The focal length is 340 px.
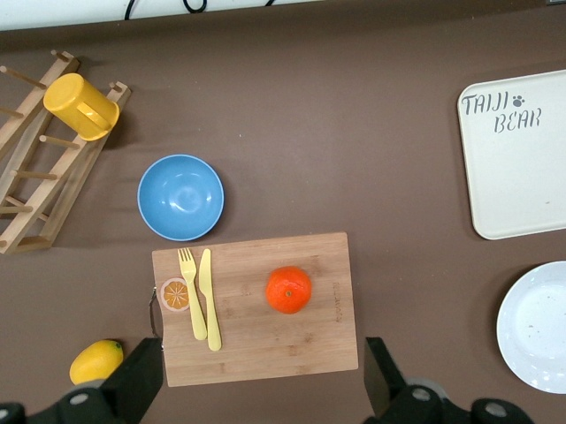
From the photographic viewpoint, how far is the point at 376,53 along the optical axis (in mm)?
579

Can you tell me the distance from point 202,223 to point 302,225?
6.60 inches

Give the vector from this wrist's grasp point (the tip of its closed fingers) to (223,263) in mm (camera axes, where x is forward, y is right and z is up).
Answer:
(415, -95, -19)

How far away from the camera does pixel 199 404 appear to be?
60.0cm

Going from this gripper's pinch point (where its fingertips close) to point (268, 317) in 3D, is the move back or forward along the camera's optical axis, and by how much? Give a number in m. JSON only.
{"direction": "forward", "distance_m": 0.419}

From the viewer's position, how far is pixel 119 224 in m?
0.589

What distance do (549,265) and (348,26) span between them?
0.530 meters

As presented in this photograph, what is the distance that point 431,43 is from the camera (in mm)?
579

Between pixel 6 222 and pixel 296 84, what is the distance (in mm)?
548

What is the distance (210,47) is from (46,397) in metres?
0.675

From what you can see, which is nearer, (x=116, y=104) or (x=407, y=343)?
(x=116, y=104)

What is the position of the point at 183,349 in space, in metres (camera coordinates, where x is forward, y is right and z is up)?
(0.585, -0.176, -0.229)

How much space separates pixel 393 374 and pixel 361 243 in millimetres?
484

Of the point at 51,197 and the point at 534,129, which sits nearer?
the point at 51,197

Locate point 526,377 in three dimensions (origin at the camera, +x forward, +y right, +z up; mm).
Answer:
(583, 413, -278)

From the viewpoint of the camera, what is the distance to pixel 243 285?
581 millimetres

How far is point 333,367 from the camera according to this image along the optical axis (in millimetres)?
586

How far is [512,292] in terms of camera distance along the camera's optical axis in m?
0.580

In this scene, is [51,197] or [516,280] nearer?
[51,197]

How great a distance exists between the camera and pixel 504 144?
583 mm

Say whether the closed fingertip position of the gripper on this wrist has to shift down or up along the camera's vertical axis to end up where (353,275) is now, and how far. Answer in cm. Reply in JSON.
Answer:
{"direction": "down", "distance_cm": 4.1}

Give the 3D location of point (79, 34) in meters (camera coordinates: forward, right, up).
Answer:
(0.577, -0.351, 0.308)

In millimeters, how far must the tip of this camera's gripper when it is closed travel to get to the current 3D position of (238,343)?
454

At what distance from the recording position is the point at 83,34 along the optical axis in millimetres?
577

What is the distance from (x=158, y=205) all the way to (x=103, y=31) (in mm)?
314
